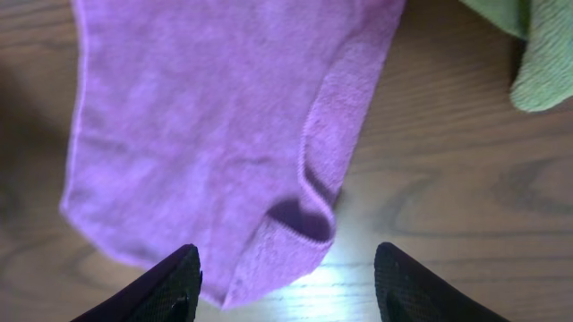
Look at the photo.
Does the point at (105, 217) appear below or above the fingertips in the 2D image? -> Above.
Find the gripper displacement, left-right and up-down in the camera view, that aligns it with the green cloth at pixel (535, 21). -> 141 mm right / 75 mm up.
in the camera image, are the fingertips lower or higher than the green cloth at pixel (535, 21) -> Lower.
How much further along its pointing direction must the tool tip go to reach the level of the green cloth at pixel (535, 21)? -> 109 mm.
